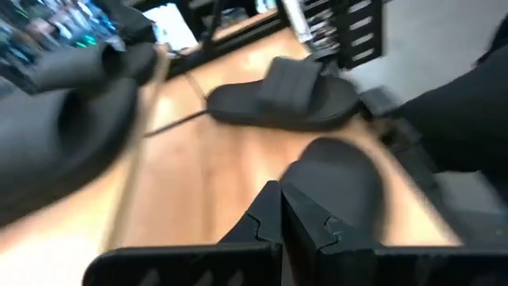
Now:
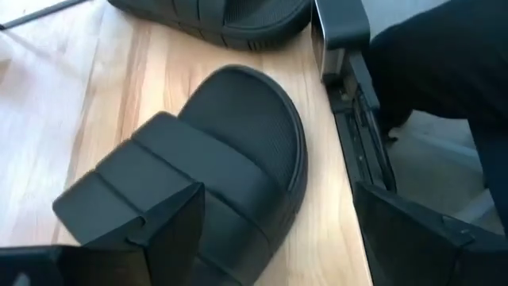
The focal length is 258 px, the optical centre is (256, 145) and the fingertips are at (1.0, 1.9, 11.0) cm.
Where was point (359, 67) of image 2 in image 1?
[403, 124]
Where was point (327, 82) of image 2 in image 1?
[382, 137]
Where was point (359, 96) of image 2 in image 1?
[407, 140]
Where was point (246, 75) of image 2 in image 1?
[331, 140]
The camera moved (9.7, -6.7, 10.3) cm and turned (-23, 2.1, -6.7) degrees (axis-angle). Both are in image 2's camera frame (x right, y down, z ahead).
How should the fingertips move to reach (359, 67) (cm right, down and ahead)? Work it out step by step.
Match in image 1: (403, 124)
Lens distortion: small
Corrected for the turn = (403, 124) rotated by (23, -2.1, 6.7) degrees = (414, 31)
Parallax in x = 414 - 359 = 55 px
Pixels from centre = 414 - 256 = 158 px
Depth = (focal length * move right - pixels from centre * move ahead) / parallax = (258 * 9.7 - 158 * 10.3) / 55 = (2502.6 - 1627.4) / 55 = 875.2 / 55 = 15.9 cm
Right of the camera = (x - centre x) * depth / focal length = (359 - 256) * 15.9 / 258 = 6.3 cm
Down from the camera = (y - centre y) * depth / focal length = (67 - 145) * 15.9 / 258 = -4.8 cm
Offset = (right, down, depth) - fingertips = (6.3, -4.8, 15.9) - (1.0, 1.9, 11.0) = (5.3, -6.7, 4.9) cm
Between the fingers? no
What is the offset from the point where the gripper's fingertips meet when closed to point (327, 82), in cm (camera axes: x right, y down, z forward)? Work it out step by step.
Match in image 1: (382, 137)
Lens distortion: small
Corrected for the turn = (382, 137) rotated by (23, -2.1, 6.7) degrees = (387, 44)
Parallax in x = 387 - 327 = 60 px
Pixels from centre = 387 - 256 = 131 px
Depth = (focal length * move right - pixels from centre * move ahead) / parallax = (258 * 9.7 - 131 * 10.3) / 60 = (2502.6 - 1349.3) / 60 = 1153.3 / 60 = 19.2 cm
Right of the camera = (x - centre x) * depth / focal length = (327 - 256) * 19.2 / 258 = 5.3 cm
Down from the camera = (y - centre y) * depth / focal length = (82 - 145) * 19.2 / 258 = -4.7 cm
Offset = (right, down, depth) - fingertips = (5.3, -4.7, 19.2) - (1.0, 1.9, 11.0) = (4.3, -6.6, 8.2) cm
Between the fingers? no
